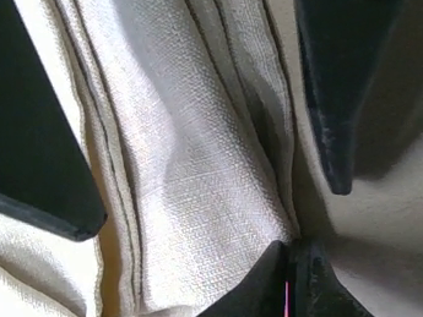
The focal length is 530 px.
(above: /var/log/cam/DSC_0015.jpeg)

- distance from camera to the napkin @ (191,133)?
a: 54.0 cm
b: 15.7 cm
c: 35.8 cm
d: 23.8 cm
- b
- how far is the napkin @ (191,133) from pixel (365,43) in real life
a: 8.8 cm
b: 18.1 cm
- a
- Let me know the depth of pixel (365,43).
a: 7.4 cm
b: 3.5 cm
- a
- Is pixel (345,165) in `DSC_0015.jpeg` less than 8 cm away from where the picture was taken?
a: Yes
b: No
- b
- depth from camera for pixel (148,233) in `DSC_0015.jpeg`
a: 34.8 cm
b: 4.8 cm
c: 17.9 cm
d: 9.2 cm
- c
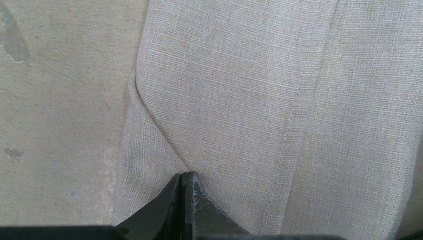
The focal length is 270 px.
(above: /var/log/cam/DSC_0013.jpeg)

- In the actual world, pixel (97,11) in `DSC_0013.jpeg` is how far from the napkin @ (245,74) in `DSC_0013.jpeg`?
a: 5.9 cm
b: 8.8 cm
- b
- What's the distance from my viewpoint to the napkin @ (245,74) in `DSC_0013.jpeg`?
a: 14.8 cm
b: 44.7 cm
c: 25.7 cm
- a
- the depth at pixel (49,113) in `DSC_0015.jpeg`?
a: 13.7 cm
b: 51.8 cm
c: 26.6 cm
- a
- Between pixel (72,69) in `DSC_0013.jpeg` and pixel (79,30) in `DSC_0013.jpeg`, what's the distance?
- 2.2 cm
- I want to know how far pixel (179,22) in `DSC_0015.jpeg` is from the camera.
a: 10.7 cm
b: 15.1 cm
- b
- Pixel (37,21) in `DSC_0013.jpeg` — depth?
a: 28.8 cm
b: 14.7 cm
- b
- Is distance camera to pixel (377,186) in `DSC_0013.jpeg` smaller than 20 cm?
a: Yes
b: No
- a
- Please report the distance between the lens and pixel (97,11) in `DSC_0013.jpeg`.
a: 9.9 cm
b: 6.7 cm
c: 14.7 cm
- c
